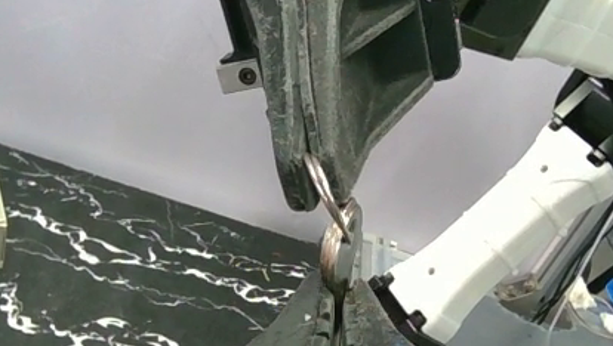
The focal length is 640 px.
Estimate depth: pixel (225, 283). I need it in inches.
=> 27.3 in
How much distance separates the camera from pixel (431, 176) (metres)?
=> 0.791 m
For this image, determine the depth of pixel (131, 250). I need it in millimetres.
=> 690 mm
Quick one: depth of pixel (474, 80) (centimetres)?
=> 72.2 cm
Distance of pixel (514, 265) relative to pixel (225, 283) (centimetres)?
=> 32.2 cm
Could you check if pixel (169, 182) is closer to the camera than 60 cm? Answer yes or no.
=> No
